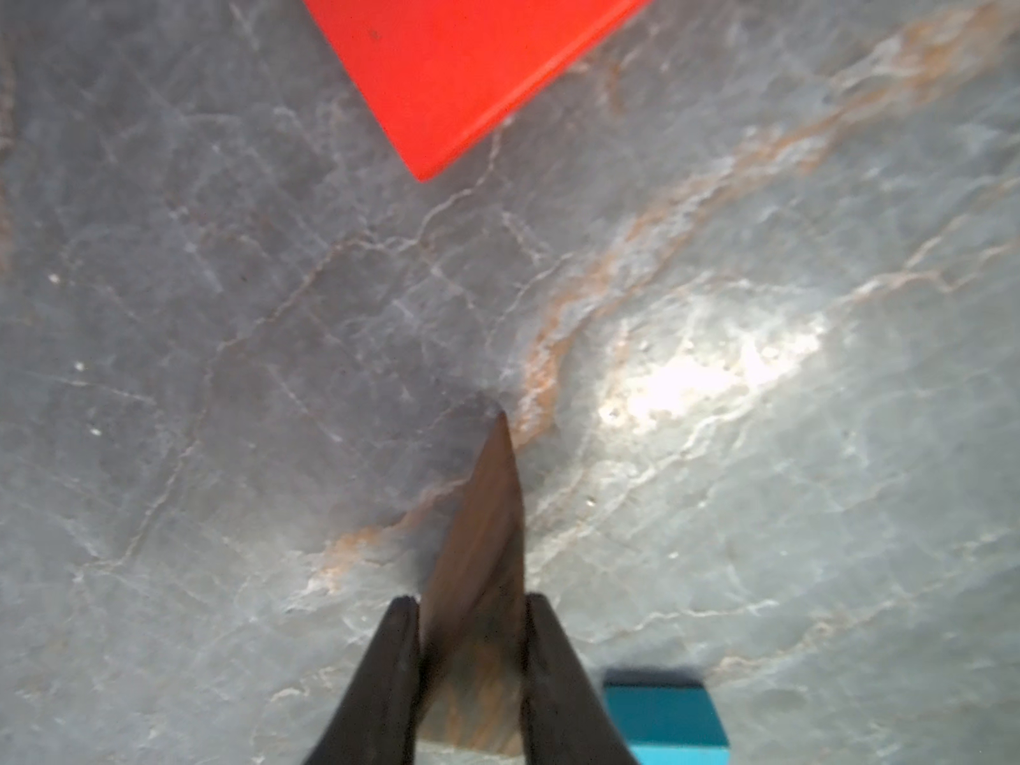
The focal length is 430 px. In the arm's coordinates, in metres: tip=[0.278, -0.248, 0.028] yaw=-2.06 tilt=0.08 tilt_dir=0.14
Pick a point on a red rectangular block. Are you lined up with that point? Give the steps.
Red rectangular block: pixel (470, 65)
Where the gripper would land: (459, 620)
Offset right in the picture ≈ 0.002 m
Offset up in the picture ≈ 0.096 m
Picture right, in the arm's axes = (cos(yaw), sin(yaw)) = (cos(-2.06), sin(-2.06)) = (-0.470, -0.883)
Picture up, in the arm's axes = (-sin(yaw), cos(yaw)) = (0.883, -0.470)
Move = offset right × picture right + offset up × picture up = 0.002 × (-0.470, -0.883) + 0.096 × (0.883, -0.470) = (0.084, -0.047) m
New position = tip + move = (0.278, -0.248) + (0.084, -0.047) = (0.362, -0.295) m
Length of the move = √(0.084² + (-0.047)²) = 0.096 m
Lined up (within 0.02 m)? 0.096 ≥ 0.02, so no
